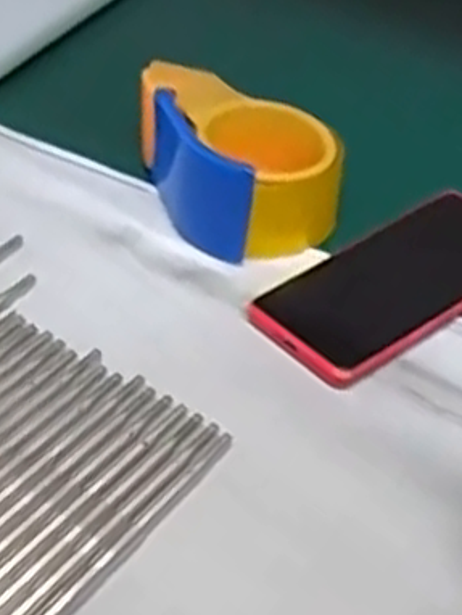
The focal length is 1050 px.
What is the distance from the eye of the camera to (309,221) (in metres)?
0.610

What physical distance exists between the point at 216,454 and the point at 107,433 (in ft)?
0.178

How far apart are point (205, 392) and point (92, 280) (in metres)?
0.108

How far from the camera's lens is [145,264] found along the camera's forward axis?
0.603 m

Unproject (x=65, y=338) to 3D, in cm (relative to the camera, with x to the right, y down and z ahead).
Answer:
(-8.9, 1.7, 56.0)

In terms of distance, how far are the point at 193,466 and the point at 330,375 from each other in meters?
0.089

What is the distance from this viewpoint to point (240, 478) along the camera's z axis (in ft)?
1.618

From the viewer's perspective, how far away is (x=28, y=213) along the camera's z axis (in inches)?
24.90

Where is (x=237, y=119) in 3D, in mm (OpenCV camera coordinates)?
(3, -105, 609)

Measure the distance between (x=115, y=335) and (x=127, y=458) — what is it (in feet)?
0.286

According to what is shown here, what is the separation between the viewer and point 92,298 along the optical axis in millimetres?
582

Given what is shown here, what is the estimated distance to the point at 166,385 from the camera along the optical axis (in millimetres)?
533

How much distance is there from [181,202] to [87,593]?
0.255 m

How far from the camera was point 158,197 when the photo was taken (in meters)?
0.642

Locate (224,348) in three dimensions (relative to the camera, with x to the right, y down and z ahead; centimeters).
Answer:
(-0.4, 2.2, 55.0)

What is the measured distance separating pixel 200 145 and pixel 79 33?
237 millimetres

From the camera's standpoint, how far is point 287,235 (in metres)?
0.608

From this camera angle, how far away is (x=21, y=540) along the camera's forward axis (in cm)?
45.4
